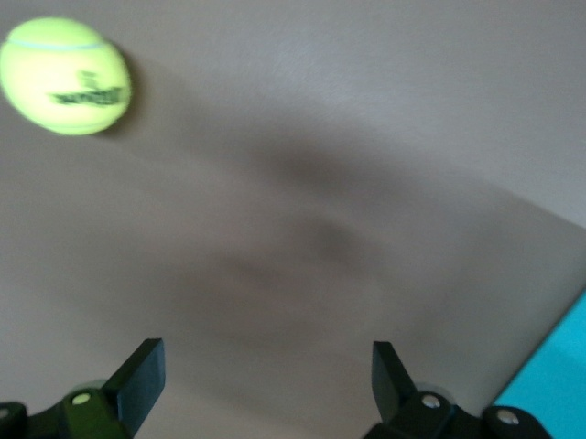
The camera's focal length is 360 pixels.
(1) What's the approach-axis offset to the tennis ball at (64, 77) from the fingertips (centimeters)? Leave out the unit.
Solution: 5.4
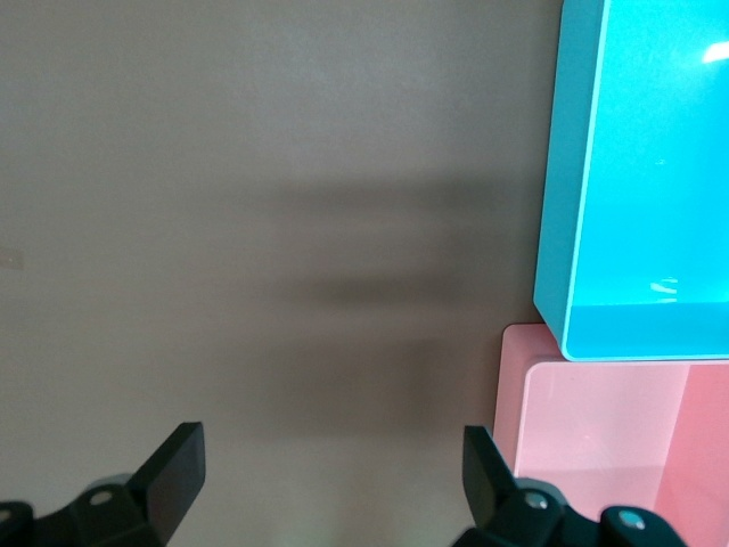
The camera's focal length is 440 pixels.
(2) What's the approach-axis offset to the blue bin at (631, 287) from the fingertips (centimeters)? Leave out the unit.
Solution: 31.0
